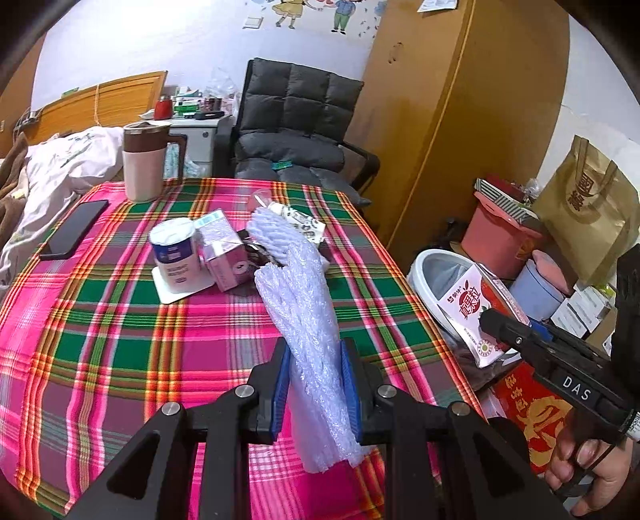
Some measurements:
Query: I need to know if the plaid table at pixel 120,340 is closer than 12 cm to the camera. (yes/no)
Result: no
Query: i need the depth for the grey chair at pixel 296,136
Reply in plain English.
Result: It's roughly 81.0 cm from the lens.
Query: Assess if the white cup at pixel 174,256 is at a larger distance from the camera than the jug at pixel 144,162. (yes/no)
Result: no
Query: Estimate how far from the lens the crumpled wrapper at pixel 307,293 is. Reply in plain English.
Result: It's roughly 12.0 cm from the lens.
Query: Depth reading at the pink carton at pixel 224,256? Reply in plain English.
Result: The pink carton at pixel 224,256 sits about 20.9 cm away.
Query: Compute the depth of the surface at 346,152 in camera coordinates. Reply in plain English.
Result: 94.6 cm.
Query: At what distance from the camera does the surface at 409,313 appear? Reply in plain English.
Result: The camera is 28.2 cm from the surface at 409,313.
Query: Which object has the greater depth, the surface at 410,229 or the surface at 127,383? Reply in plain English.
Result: Farther: the surface at 410,229
